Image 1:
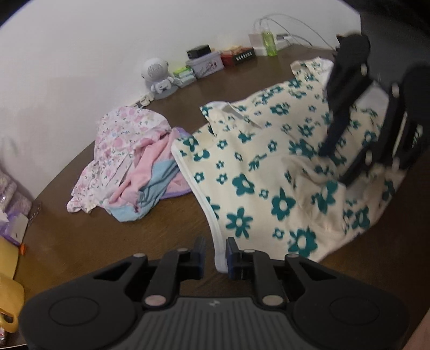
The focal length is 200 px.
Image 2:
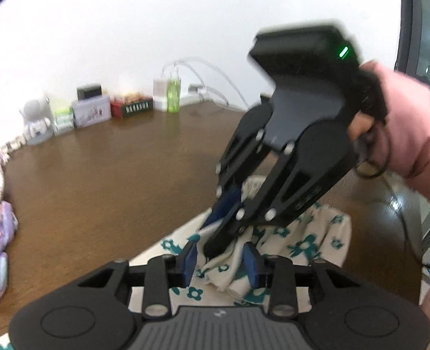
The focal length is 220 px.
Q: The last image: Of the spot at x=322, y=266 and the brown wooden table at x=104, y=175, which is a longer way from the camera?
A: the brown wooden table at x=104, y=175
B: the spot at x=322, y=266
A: A
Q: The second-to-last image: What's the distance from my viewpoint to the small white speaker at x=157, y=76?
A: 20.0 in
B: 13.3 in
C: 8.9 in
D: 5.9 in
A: A
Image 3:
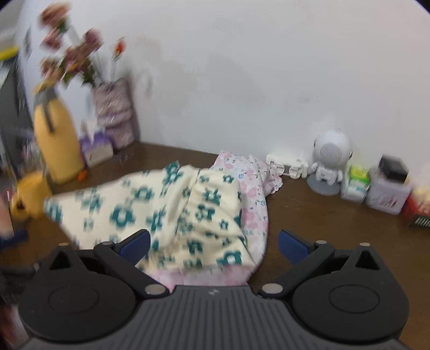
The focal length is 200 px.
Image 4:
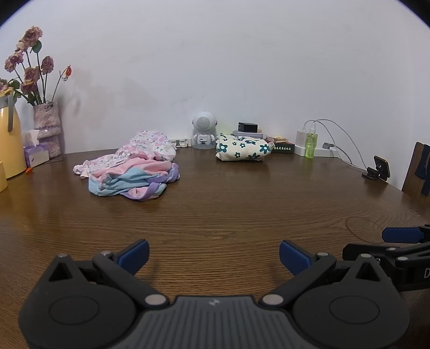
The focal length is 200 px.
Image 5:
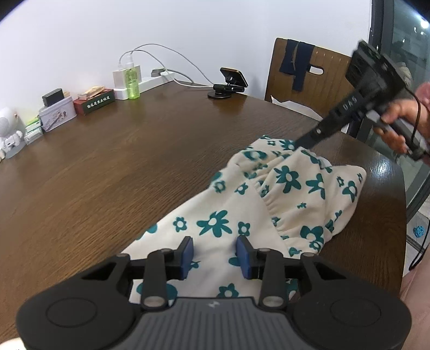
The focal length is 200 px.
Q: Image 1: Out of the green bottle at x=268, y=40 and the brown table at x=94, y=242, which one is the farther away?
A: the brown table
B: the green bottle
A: B
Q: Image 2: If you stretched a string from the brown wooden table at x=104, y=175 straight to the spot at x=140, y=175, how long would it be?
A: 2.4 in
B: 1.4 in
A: A
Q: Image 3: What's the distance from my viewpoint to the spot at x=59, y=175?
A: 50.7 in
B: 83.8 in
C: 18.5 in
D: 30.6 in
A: C
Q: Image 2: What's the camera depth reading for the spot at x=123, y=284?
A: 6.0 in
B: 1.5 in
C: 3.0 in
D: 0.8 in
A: C
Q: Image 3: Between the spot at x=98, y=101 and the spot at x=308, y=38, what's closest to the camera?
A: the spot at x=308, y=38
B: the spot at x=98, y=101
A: A
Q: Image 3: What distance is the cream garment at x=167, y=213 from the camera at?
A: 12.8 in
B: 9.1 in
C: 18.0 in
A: B
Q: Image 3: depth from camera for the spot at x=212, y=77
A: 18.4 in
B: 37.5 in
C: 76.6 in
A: A
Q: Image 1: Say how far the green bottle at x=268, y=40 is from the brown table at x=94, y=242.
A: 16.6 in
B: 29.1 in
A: B
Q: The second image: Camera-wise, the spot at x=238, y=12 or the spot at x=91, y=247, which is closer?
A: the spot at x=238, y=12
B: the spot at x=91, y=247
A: B
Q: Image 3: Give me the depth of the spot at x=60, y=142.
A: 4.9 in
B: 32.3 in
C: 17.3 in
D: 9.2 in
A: C
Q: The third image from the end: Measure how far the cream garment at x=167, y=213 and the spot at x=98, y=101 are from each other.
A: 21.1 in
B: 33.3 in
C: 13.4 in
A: A
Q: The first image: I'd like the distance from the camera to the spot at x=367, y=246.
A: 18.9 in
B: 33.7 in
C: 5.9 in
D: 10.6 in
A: C
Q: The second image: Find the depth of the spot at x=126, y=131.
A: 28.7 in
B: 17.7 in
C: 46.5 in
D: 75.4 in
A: B
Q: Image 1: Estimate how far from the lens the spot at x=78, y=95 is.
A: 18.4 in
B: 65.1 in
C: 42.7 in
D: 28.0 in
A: A
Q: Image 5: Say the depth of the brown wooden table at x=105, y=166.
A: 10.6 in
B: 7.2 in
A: A
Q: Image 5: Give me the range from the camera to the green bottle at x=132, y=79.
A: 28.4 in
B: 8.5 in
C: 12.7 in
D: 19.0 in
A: D
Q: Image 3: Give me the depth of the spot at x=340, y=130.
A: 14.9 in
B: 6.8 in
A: A
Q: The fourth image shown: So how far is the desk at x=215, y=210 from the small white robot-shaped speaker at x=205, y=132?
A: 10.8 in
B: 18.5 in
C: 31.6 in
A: B
